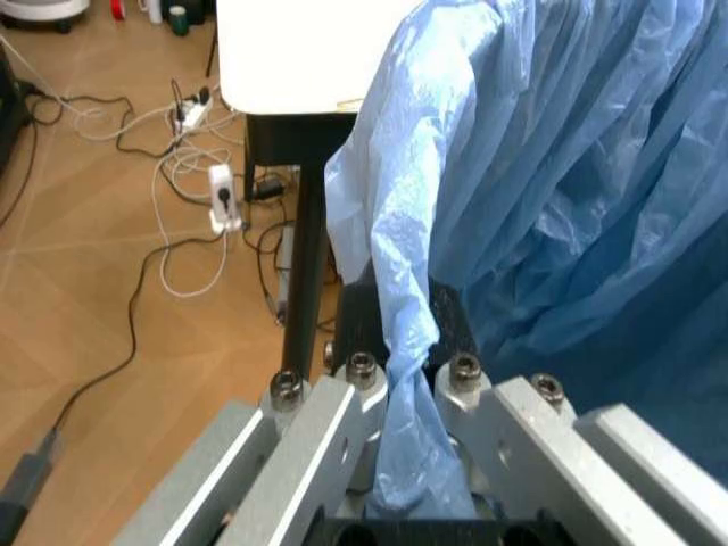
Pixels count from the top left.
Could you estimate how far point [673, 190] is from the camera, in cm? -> About 16 cm.
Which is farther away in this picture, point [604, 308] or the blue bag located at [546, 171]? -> Point [604, 308].
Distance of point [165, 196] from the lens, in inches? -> About 51 in.
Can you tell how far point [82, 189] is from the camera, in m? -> About 1.25 m.
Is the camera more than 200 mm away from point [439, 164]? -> Nope.
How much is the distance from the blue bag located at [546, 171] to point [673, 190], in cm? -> About 5 cm.
